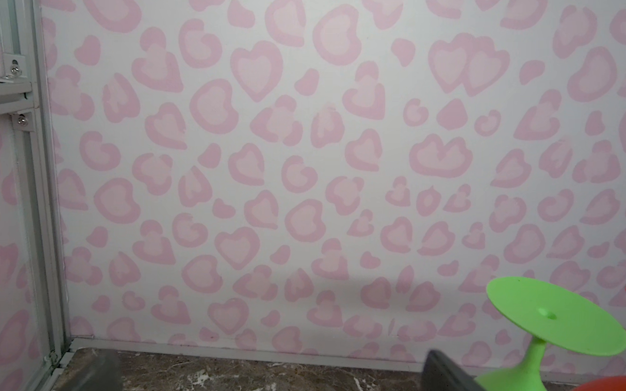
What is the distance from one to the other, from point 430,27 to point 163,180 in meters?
0.439

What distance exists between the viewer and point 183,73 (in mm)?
415

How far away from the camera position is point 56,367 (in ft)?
1.539

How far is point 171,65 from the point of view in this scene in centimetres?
40.8

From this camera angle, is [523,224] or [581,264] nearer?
[523,224]

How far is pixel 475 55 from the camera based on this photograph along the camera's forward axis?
0.490 meters

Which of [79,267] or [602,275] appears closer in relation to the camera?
[79,267]

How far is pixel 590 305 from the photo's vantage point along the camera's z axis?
0.266 meters

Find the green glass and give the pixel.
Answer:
(532, 374)

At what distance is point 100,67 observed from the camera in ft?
1.276

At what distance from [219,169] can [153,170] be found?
10.0cm

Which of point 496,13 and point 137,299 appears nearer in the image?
point 496,13

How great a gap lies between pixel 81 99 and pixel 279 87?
0.278m

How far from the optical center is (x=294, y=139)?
0.478 metres

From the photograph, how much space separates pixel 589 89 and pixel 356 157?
35.9cm

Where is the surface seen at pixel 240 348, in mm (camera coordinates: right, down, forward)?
(-140, 269, 588)

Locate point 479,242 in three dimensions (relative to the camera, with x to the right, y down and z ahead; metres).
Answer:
(0.282, 0.075, 0.599)

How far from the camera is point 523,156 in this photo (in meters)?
0.558
